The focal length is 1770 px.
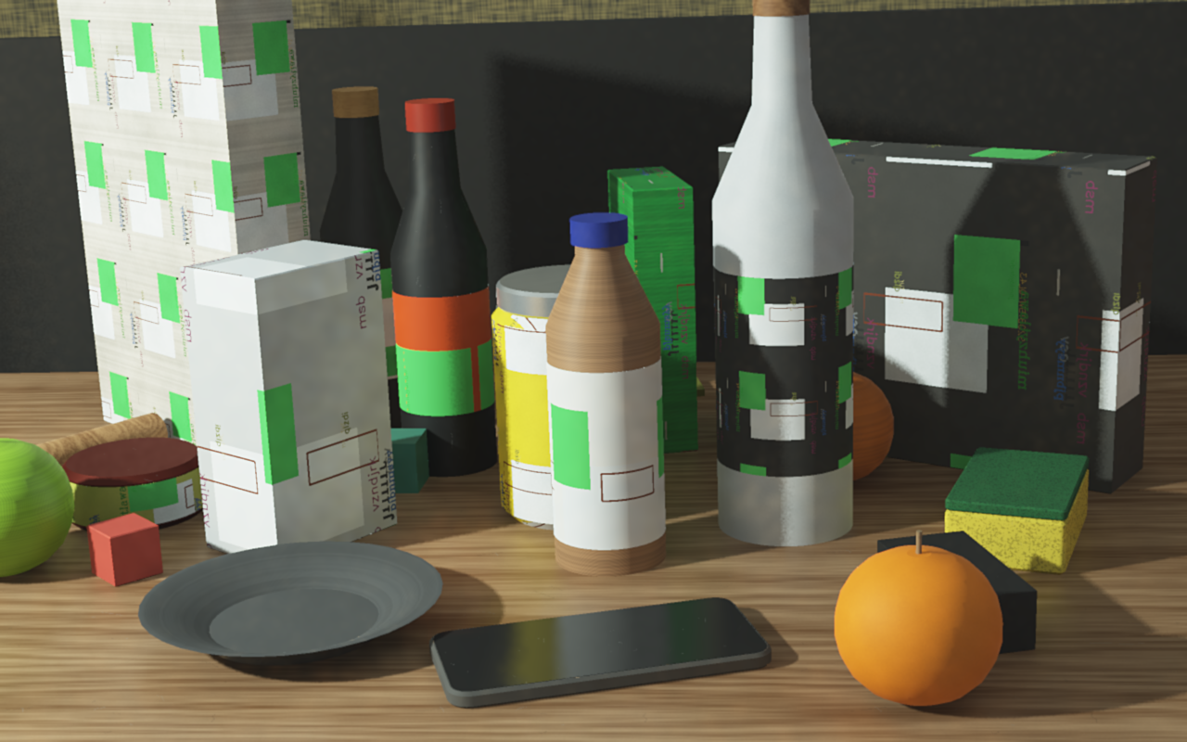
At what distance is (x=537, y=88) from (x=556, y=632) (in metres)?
0.70

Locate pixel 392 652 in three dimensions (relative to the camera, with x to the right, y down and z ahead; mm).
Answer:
(-97, 135, 849)

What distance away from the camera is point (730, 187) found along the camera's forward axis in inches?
36.94

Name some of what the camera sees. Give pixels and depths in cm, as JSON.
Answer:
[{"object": "bottle", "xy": [442, 303], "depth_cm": 107.8}]

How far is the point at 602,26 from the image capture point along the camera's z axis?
4.708ft

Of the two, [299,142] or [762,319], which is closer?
[762,319]

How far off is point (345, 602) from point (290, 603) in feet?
0.09

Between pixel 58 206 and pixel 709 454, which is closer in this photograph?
pixel 709 454

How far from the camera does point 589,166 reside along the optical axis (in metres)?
1.47

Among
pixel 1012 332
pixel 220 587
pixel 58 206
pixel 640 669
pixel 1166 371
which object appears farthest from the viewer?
pixel 58 206

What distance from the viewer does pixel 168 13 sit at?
108.1 centimetres

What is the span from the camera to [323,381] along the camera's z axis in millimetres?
964

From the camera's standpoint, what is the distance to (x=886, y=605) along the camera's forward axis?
0.75 meters

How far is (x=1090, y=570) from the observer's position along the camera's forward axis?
36.15 inches

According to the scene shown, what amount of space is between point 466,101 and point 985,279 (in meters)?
0.56

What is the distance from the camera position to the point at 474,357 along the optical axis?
3.591 feet

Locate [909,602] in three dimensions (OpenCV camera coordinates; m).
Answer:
(0.133, 0.097, 0.744)

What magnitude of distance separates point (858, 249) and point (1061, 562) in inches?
10.31
